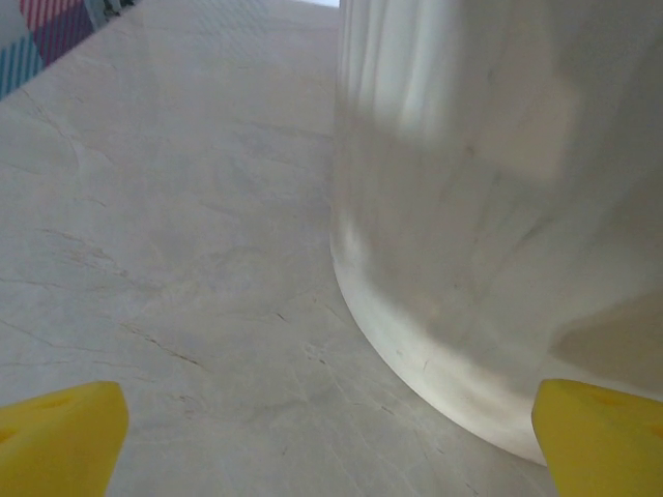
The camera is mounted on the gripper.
Question: What depth does the camera see pixel column 586, row 462 at? A rough figure will do. Answer in a sentence.
Answer: It's 3 in away.

Question: What's the distance to pixel column 313, row 87 from the camera position? A rough figure will do. Tell me briefly.
Answer: 12 in, roughly.

Question: Please give distance of pixel column 586, row 462 from pixel column 365, row 238. A rough figure will do. Tell me briefly.
Answer: roughly 3 in

Question: Range to pixel column 365, row 238? A rough figure will do. Tell me briefly.
Answer: 5 in.

Question: In three-dimensional space, how far apart are pixel column 107, row 197 and pixel column 80, row 373? A rough figure will do. Tell me briefly.
Answer: ~4 in

Question: Can you tell how far pixel column 80, row 373 is from the camera? A rough figure will do. Tell me briefly.
Answer: Maybe 6 in.

